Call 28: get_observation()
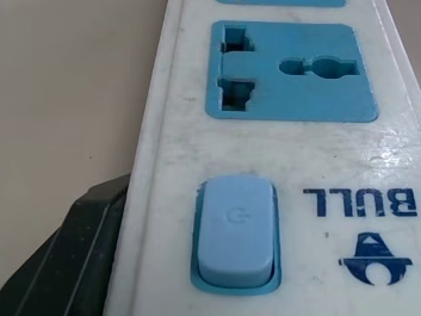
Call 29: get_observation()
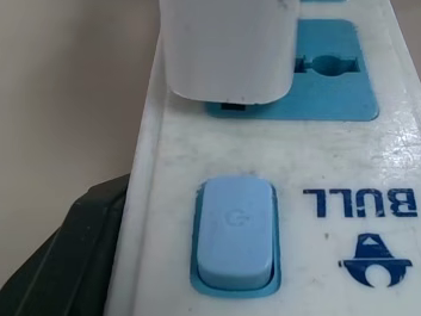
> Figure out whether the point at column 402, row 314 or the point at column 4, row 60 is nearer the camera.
It's the point at column 402, row 314.
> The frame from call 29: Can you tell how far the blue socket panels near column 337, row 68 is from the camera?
Approximately 10.0 centimeters.
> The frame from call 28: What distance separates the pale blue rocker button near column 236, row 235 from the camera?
6.8 centimeters.
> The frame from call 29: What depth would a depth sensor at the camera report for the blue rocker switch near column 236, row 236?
It's about 6.9 centimeters away.
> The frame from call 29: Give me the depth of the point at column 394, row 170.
Roughly 7.9 centimeters.
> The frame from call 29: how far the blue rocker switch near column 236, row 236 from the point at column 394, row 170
My estimate is 3.1 centimeters.
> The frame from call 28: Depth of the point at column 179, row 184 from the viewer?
It's 7.7 centimeters away.
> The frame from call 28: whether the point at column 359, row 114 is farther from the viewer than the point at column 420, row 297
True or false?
True
